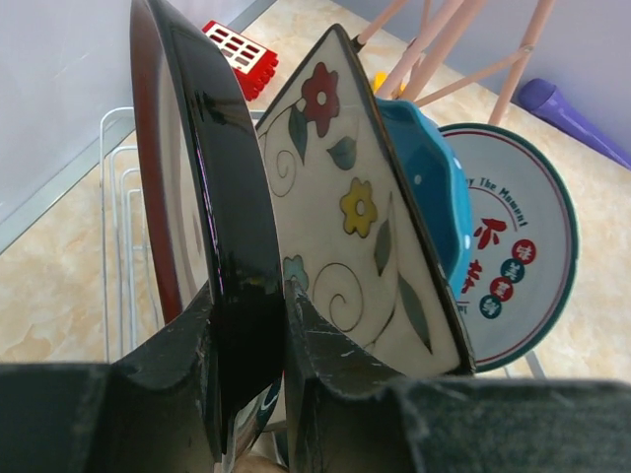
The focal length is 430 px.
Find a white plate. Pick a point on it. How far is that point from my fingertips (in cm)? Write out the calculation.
Where the fingertips would meet: at (254, 292), depth ≈ 14.9 cm
White plate: at (522, 270), depth ≈ 30.5 cm
Ahead = object depth - fingertip depth = 30.5 - 14.9 = 15.6 cm
Right of the fingertips ≈ 19.3 cm
Down from the fingertips ≈ 0.5 cm
Total distance = √(ahead² + right² + down²) = √(15.6² + 19.3² + 0.5²) = 24.8 cm
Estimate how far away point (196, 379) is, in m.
0.075
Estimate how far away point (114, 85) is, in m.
0.453
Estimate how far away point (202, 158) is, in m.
0.107
